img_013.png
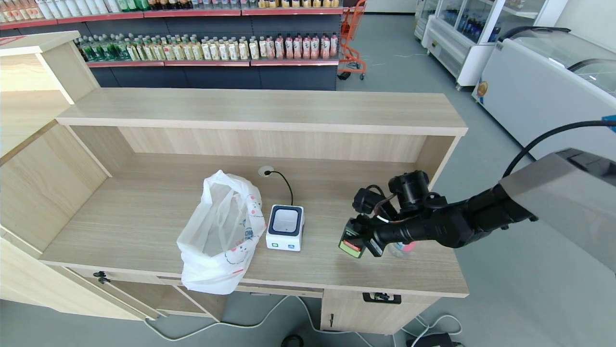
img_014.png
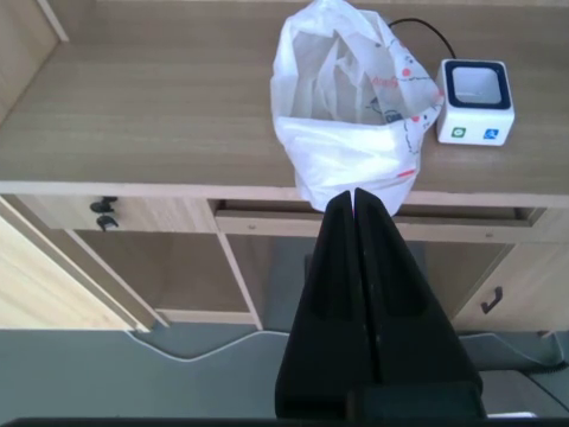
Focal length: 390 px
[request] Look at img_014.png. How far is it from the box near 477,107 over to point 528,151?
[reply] Straight line: 10.6 centimeters.
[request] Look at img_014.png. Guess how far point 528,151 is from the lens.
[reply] Its depth is about 52.7 centimeters.
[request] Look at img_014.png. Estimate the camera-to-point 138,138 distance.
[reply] Maybe 57.4 centimeters.
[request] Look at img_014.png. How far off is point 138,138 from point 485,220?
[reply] Somewhere around 52.1 centimeters.
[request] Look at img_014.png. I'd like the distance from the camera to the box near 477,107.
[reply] The depth is 49.8 centimeters.
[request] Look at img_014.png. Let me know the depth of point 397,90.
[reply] Roughly 55.0 centimeters from the viewpoint.
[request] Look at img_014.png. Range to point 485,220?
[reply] Maybe 57.8 centimeters.
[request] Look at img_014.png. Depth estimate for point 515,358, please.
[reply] The depth is 99.0 centimeters.
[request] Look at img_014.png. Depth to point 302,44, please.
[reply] Maybe 61.5 centimeters.
